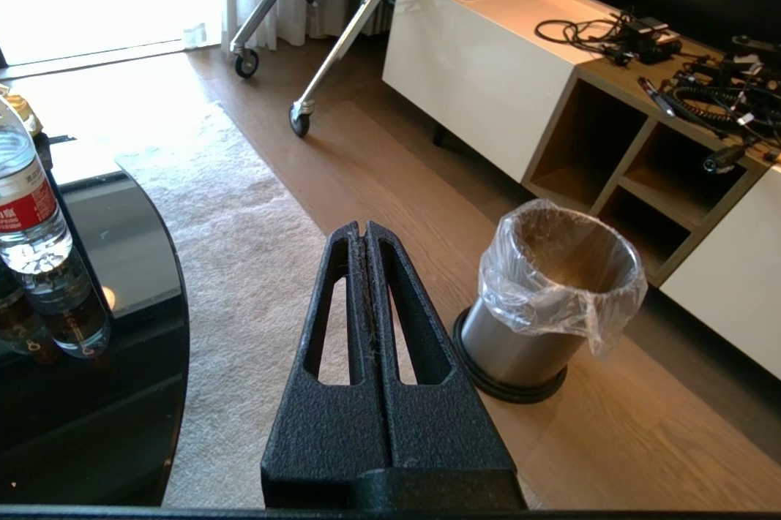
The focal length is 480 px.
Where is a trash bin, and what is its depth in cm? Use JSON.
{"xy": [527, 328], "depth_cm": 64.9}
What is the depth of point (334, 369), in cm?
92.8
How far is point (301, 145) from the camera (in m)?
1.443
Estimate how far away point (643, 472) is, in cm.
83.0
